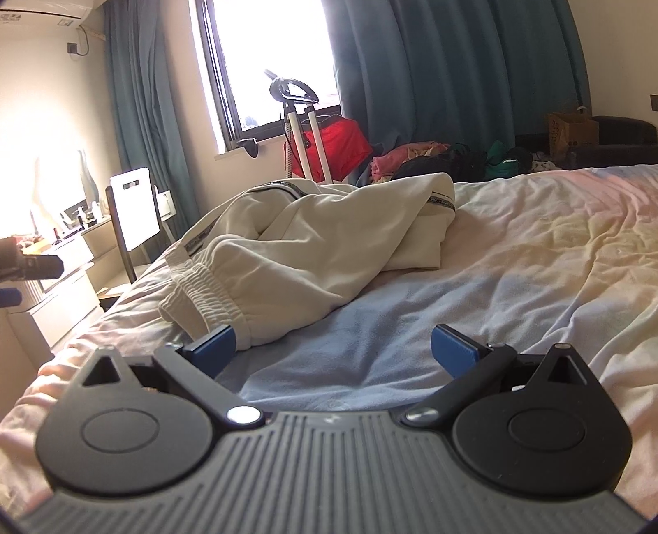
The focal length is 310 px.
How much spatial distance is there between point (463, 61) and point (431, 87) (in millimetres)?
256

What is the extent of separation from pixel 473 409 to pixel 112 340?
46.4 centimetres

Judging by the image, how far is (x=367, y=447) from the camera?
0.048 m

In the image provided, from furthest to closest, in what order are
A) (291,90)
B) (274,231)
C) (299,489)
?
(291,90)
(274,231)
(299,489)

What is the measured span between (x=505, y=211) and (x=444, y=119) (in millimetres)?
1221

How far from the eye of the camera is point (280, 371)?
255 millimetres

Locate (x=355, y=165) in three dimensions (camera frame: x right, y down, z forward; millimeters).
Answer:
(94, -410, 1365)

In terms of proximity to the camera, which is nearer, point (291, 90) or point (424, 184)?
point (424, 184)

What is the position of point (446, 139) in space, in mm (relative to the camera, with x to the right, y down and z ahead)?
(604, -629, 1512)

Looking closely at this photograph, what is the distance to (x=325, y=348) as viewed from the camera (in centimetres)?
27.4

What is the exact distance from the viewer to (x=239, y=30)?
4.995ft

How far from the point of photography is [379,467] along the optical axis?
0.043 meters

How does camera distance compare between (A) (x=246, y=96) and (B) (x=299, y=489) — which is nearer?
(B) (x=299, y=489)

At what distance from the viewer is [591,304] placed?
0.735 feet

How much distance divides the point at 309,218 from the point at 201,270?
173 millimetres

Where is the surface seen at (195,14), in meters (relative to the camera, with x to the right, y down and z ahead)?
(-0.943, -1.621, 1.423)

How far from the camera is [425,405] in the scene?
6.1 centimetres

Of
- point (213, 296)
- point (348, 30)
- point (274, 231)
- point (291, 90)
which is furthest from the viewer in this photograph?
point (348, 30)

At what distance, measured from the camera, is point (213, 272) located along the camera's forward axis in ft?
1.115

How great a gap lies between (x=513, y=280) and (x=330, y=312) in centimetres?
21.2

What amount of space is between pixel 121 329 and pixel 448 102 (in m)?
1.681

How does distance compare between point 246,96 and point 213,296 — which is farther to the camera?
point 246,96

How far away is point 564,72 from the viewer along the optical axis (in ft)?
3.981
